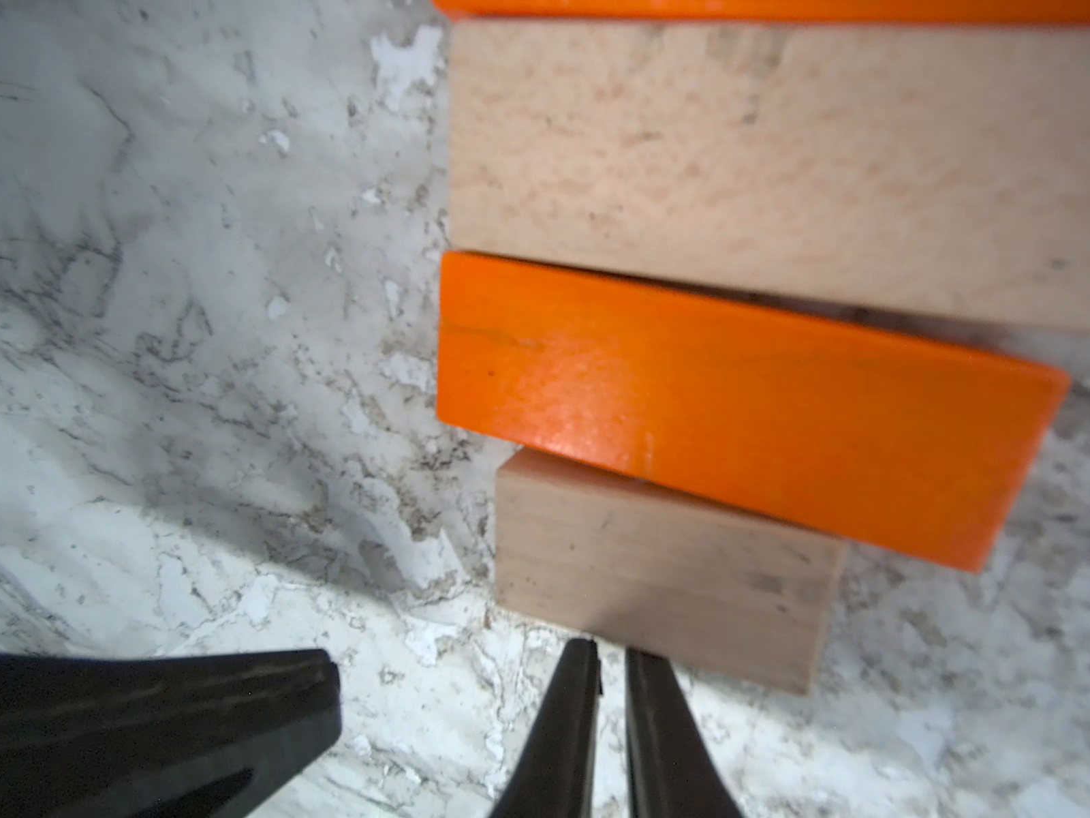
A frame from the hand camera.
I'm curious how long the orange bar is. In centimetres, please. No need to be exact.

9

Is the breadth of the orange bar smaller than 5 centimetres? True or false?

true

